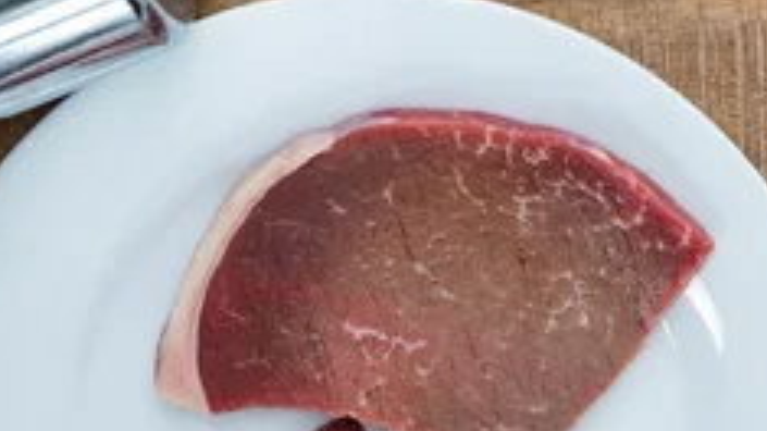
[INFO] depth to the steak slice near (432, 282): 73 centimeters
